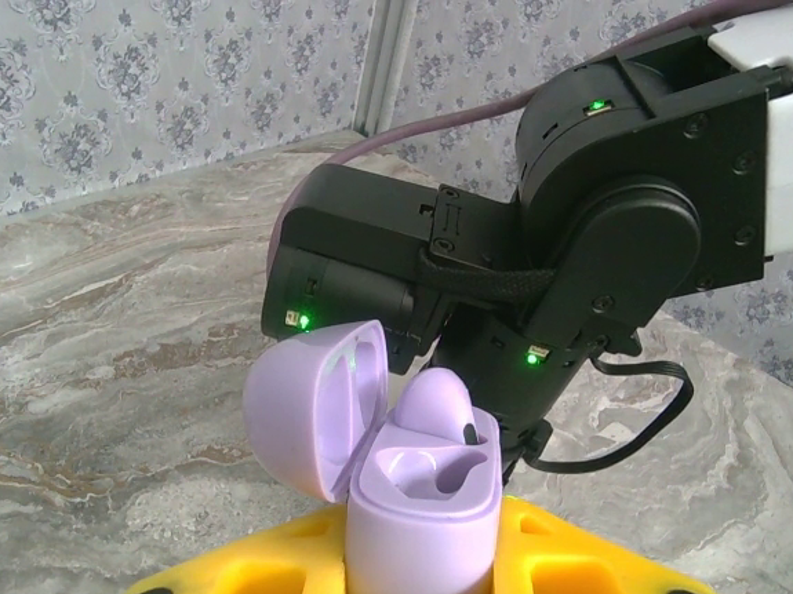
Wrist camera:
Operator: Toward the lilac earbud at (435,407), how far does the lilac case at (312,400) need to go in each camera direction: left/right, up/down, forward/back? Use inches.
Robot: 0.6 in to the right; 0.1 in down; 0.4 in forward.
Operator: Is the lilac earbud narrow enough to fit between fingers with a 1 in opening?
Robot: Yes.
